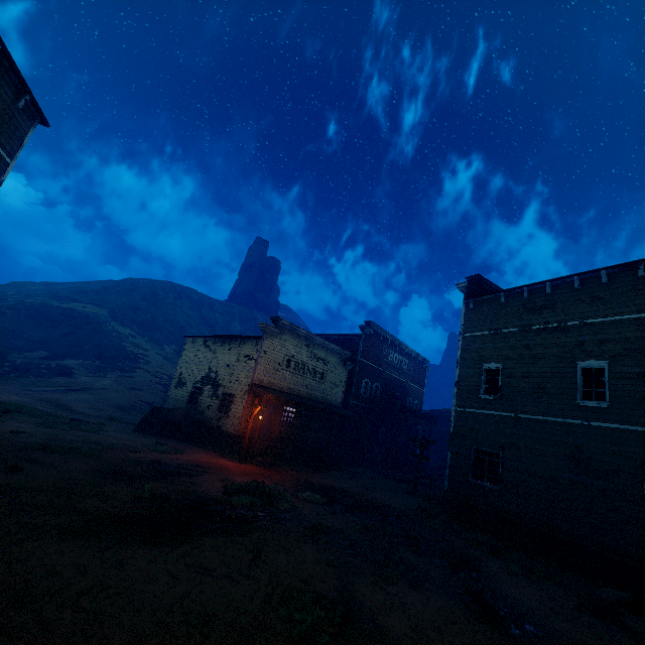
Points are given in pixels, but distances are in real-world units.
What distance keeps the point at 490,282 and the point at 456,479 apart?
11.3 m

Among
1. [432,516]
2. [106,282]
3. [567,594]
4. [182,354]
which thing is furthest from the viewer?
[106,282]

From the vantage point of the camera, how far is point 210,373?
933 inches

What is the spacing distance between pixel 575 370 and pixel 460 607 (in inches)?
400

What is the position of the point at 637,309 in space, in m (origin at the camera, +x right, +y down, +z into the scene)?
(11.50, -0.46, 11.77)

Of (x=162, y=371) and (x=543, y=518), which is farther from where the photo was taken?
(x=162, y=371)

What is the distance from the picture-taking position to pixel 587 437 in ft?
38.8

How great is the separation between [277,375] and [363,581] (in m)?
15.9

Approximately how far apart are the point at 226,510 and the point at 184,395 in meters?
17.4

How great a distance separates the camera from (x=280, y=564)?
6.71 metres

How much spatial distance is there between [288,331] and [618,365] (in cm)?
1743

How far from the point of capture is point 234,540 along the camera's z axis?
7.46m

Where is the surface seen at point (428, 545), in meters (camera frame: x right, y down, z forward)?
(3.42, 7.19, 10.38)

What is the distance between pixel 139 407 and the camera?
2927 cm

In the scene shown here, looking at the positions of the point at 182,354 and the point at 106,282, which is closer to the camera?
the point at 182,354

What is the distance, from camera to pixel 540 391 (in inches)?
536

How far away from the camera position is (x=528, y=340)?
1473 centimetres

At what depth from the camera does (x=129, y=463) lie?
39.8 feet

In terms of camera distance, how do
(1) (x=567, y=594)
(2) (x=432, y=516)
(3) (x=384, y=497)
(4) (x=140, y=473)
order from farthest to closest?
(3) (x=384, y=497) > (2) (x=432, y=516) > (4) (x=140, y=473) > (1) (x=567, y=594)

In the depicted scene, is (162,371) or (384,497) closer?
(384,497)

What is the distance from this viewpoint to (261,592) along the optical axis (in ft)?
18.2

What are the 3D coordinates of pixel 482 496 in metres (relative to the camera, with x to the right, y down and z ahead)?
(7.06, 7.68, 14.25)

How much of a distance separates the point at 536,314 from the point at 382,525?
11.3m
